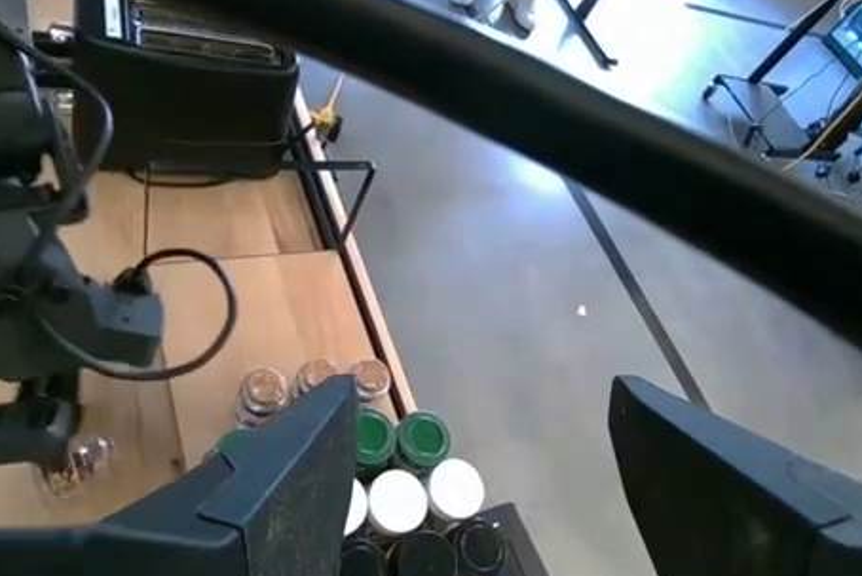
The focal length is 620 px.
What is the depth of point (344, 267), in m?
0.706
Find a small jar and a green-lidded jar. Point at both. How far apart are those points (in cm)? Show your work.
Small jar: pixel (262, 386), depth ≈ 50.3 cm
Green-lidded jar: pixel (424, 436), depth ≈ 48.0 cm
Gap across the image ≈ 13.7 cm
Depth gap = 50.3 − 48.0 = 2.3 cm
Total distance = √(gap across the image² + depth gap²) = √(13.7² + 2.3²) = 13.9 cm
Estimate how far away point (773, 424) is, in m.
2.086
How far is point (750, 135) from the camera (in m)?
3.098
